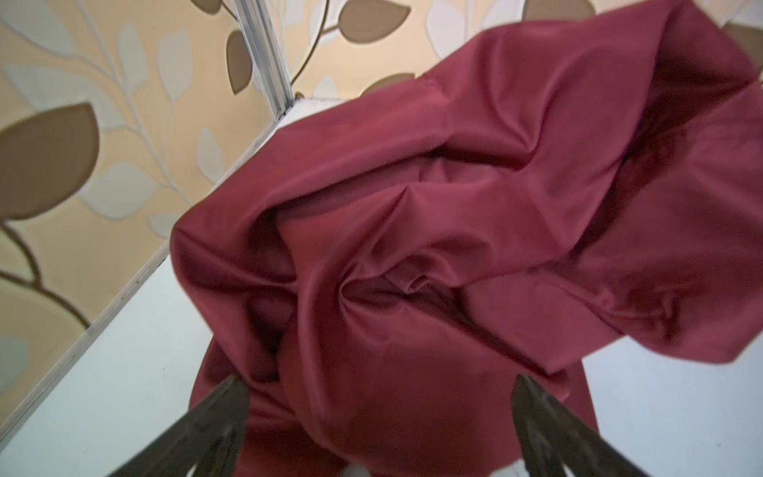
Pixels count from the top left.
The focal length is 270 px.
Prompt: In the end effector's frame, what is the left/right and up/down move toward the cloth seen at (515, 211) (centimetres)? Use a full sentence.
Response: Aiming the tool tip at the cloth seen at (515, 211) without moving forward requires 7.2 centimeters right and 3.7 centimeters up.

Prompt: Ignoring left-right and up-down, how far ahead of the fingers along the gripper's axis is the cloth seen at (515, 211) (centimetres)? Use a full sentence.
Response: The along-axis distance from the fingertips to the cloth seen at (515, 211) works out to 6.8 centimeters.

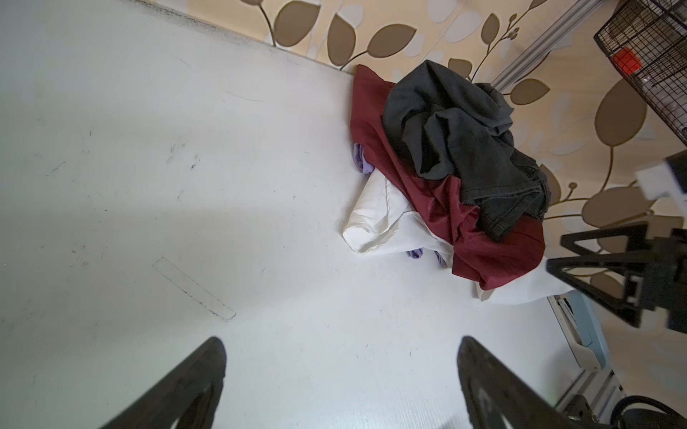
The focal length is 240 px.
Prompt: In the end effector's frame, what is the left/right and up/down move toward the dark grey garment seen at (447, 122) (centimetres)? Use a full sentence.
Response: Aiming the tool tip at the dark grey garment seen at (447, 122) without moving forward requires 17.1 centimeters right and 3.8 centimeters up.

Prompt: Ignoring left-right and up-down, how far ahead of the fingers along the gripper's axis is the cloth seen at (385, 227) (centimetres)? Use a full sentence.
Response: The along-axis distance from the fingertips to the cloth seen at (385, 227) works out to 25.4 centimeters.

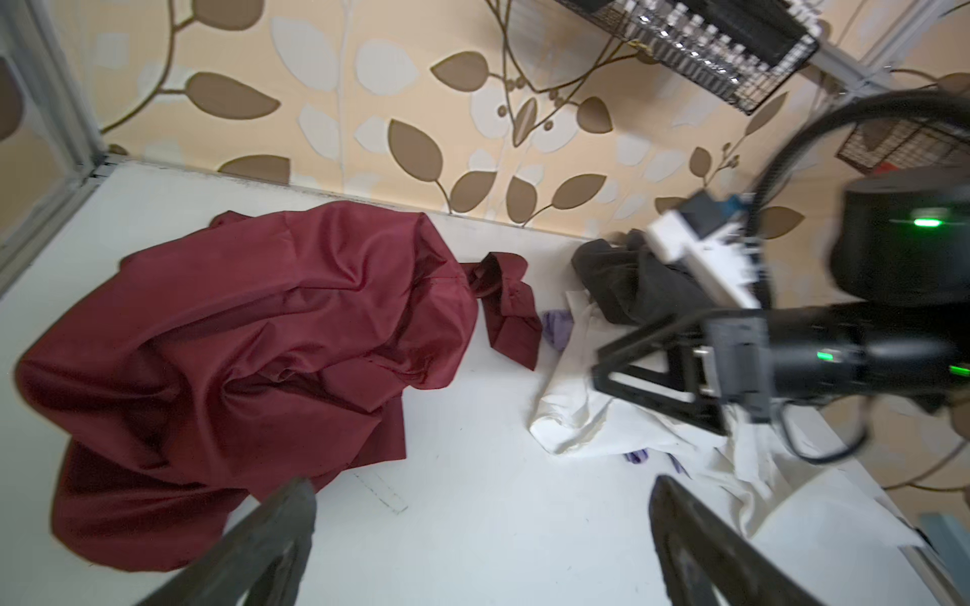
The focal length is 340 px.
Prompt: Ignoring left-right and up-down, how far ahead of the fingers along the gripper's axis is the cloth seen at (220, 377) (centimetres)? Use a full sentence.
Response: The along-axis distance from the fingertips to the cloth seen at (220, 377) works out to 13.1 centimeters.

